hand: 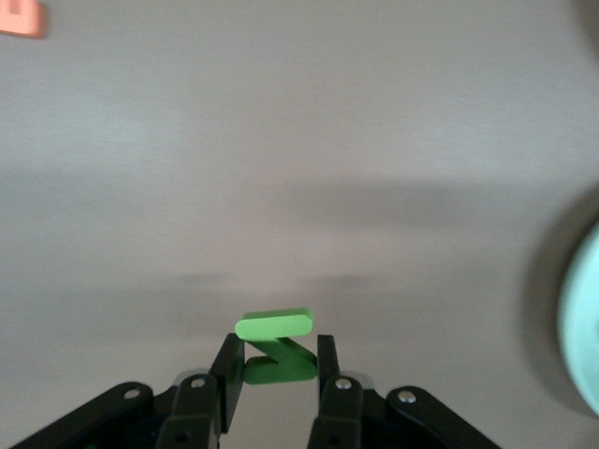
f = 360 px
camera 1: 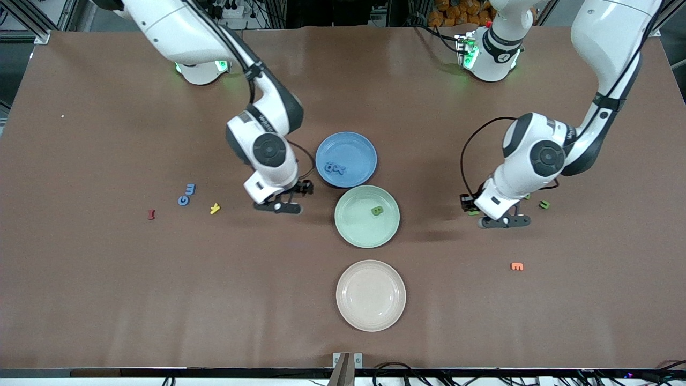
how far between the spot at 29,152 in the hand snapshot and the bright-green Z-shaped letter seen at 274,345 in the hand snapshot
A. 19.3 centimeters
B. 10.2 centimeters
A

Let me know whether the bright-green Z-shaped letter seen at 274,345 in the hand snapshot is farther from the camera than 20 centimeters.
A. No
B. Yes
A

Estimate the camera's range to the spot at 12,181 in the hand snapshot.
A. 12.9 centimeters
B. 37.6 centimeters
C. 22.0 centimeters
C

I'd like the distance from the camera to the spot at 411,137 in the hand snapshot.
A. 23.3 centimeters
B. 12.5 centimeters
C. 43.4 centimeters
A

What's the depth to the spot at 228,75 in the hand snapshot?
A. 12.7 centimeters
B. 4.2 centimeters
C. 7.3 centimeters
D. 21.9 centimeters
D

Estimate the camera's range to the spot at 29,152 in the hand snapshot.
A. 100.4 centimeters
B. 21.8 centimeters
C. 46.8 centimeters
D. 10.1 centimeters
B

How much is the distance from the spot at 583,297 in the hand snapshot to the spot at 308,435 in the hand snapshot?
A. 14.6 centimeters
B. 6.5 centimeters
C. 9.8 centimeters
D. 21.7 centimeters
D

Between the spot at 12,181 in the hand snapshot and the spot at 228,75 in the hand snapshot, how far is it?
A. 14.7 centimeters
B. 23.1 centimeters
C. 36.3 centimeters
A

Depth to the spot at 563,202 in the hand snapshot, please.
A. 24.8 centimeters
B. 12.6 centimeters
A

